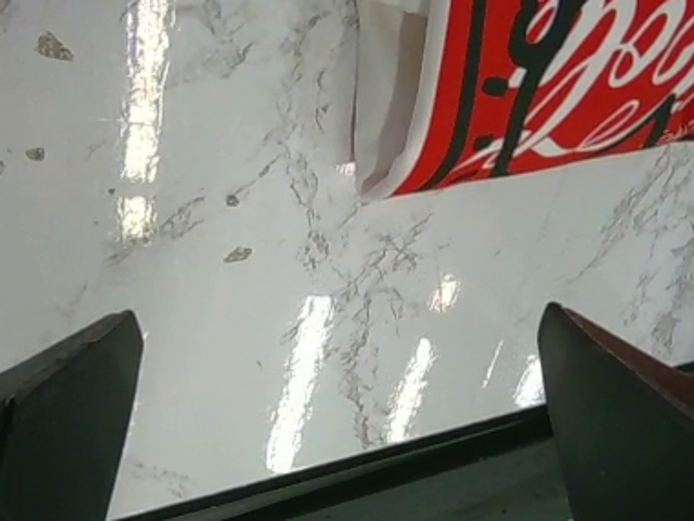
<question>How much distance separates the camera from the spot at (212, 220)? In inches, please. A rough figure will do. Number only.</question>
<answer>10</answer>
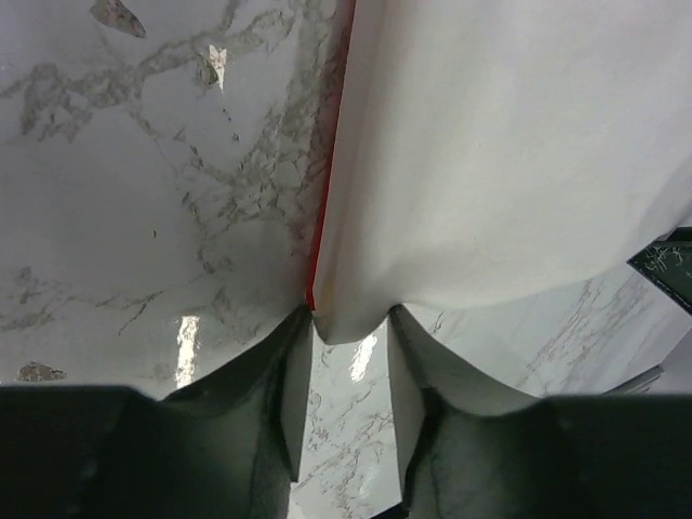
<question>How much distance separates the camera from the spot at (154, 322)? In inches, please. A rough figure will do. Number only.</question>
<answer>5</answer>
